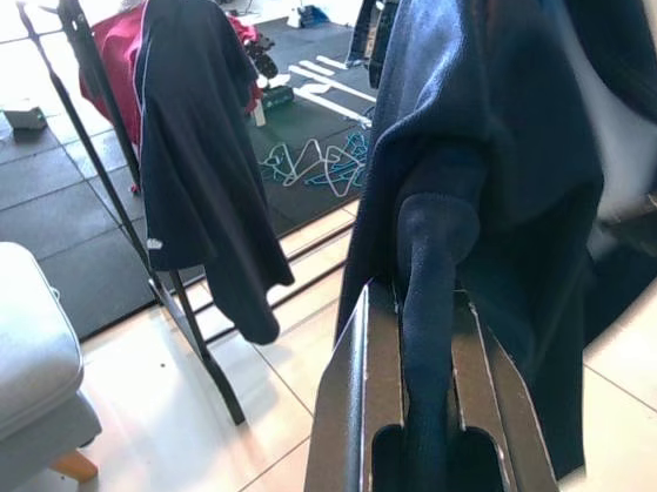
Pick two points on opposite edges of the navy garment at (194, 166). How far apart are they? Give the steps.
True size ≈ 18.6 cm
Opposite edges: (143, 176), (254, 156)
Apparent size = sqrt((254 - 143)^2 + (176 - 156)^2) = 113 px
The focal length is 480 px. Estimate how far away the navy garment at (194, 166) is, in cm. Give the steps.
Distance from the camera = focal length * true size / apparent size = 480 * 18.6 / 113 = 79.0 cm
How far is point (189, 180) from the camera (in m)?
0.80
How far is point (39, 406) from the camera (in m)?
0.72
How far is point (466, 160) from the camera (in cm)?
9.2
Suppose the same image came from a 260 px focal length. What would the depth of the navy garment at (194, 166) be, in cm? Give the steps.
Distance from the camera = focal length * true size / apparent size = 260 * 18.6 / 113 = 42.8 cm
